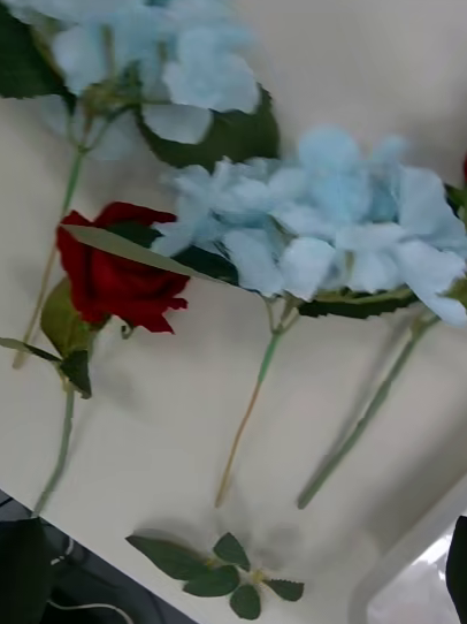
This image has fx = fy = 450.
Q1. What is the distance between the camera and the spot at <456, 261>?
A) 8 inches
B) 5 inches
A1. A)

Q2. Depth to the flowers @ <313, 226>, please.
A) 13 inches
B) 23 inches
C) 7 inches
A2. C)

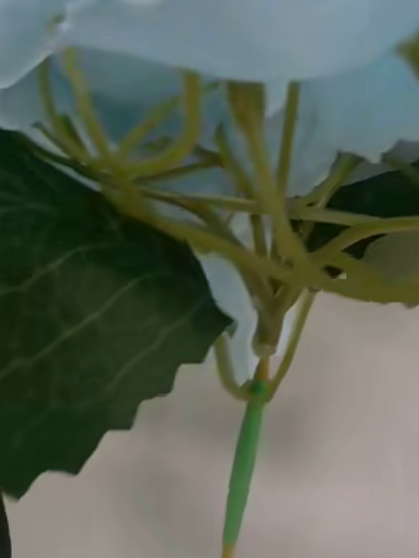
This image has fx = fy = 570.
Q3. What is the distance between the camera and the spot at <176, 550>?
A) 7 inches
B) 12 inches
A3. A)

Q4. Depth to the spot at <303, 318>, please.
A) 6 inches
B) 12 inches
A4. A)

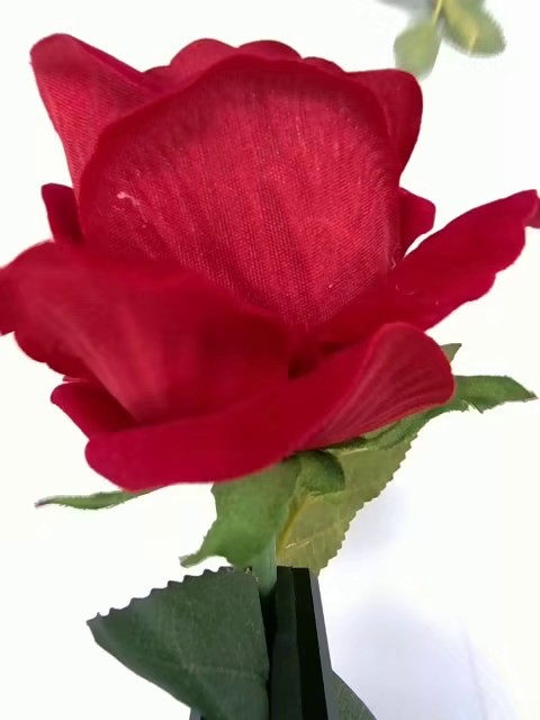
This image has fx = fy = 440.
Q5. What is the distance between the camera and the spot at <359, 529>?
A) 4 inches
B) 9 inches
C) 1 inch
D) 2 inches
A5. B)

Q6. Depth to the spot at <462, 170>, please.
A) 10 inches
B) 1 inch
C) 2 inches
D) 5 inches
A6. A)

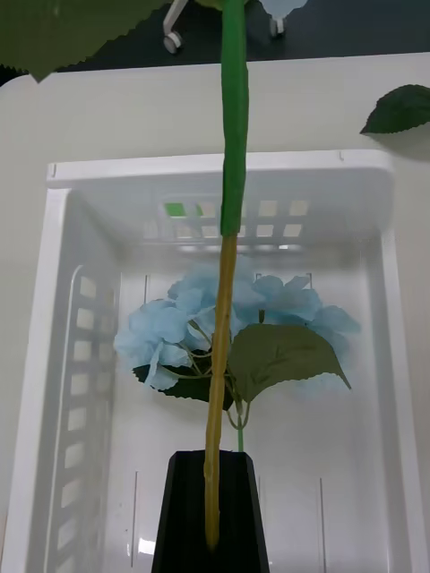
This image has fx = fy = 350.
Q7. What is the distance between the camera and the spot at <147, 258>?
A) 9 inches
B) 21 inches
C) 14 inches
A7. C)

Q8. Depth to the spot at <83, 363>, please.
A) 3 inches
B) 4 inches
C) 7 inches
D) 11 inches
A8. D)

